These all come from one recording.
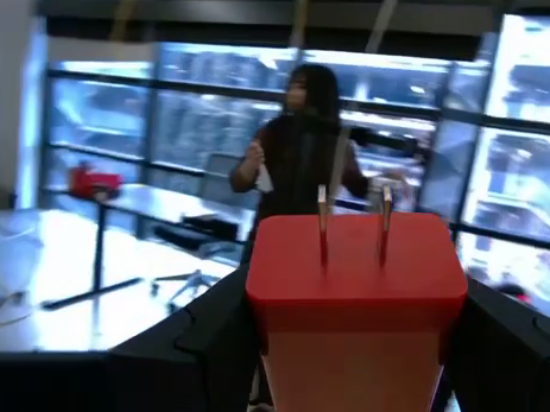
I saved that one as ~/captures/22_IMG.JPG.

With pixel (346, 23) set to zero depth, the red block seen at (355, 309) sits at -9.5 ft.
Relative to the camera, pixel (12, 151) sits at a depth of 14.5 ft.
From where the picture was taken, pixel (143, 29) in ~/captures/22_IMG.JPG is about 12.7 ft away.
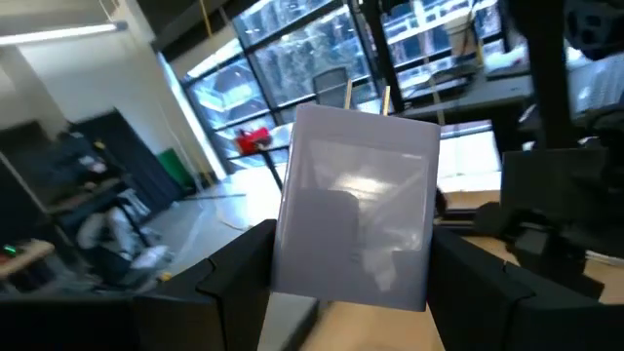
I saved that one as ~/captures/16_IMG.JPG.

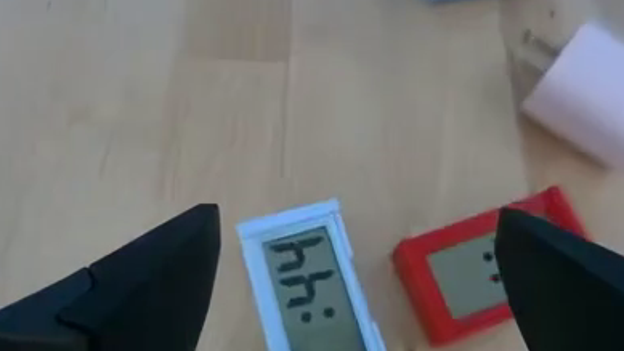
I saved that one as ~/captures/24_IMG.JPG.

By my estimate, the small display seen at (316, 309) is 0.6 ft from the camera.
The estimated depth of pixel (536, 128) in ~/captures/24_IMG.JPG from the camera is 0.7 ft.
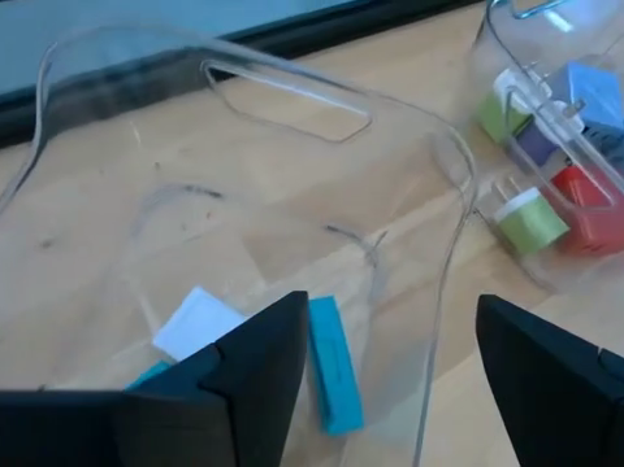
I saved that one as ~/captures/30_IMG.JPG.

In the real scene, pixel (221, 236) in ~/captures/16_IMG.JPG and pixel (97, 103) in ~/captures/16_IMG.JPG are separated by 8.1 ft, point to point.
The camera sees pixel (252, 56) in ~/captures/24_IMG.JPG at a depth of 0.7 ft.
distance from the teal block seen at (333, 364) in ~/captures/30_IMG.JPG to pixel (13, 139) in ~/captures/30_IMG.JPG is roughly 0.7 ft
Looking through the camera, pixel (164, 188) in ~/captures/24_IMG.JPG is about 0.6 ft away.
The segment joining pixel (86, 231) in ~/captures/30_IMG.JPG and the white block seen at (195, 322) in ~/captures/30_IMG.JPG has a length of 0.3 ft.
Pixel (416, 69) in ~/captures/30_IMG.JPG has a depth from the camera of 1.1 ft.
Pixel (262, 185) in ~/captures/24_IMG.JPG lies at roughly 0.7 ft from the camera.
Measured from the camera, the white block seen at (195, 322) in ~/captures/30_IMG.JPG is 0.8 ft away.
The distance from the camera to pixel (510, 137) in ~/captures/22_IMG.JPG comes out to 8.9 ft.
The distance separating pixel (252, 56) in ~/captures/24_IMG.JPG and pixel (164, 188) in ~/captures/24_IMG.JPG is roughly 0.2 ft.
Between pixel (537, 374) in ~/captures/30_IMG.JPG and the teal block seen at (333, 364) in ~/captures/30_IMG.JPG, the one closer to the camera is pixel (537, 374) in ~/captures/30_IMG.JPG.
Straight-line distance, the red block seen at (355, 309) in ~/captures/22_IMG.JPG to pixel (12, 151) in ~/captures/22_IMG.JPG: 17.2 ft.
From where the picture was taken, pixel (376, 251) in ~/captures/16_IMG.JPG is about 0.3 ft away.
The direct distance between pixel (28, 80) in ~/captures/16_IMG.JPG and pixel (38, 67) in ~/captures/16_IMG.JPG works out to 0.7 ft.
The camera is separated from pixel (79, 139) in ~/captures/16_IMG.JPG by 8.9 ft.
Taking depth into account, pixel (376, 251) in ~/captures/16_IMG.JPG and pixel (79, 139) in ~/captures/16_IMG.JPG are 11.0 ft apart.
